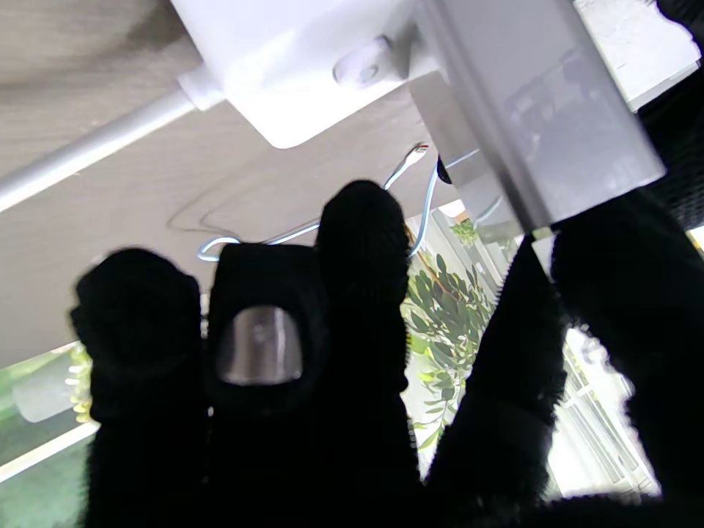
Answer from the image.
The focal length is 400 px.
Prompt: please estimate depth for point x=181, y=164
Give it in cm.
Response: 16.5

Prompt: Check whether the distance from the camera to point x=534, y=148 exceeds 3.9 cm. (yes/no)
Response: Yes.

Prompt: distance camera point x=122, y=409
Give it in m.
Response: 0.061

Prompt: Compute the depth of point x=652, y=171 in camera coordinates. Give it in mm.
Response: 75

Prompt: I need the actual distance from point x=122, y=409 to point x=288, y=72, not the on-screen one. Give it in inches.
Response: 2.9

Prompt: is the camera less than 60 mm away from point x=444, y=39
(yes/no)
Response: No.

